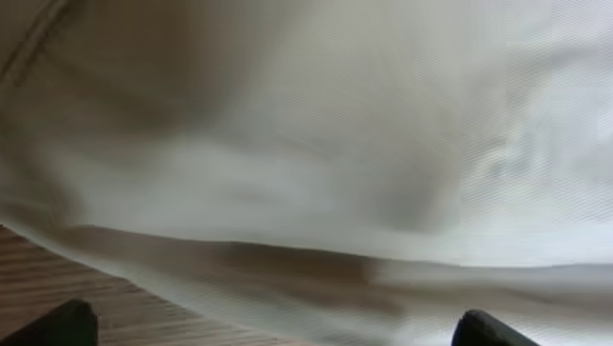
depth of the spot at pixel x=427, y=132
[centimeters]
That's 14.4 centimeters.

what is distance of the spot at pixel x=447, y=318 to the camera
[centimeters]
The camera is 18.1 centimeters from the spot at pixel x=447, y=318.

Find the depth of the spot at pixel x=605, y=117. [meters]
Roughly 0.159 meters from the viewpoint.

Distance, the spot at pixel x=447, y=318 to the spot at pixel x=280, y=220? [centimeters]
I get 8.2 centimeters.

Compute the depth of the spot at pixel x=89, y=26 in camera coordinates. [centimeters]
The camera is 11.0 centimeters from the spot at pixel x=89, y=26.

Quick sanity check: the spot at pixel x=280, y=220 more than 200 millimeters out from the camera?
No.

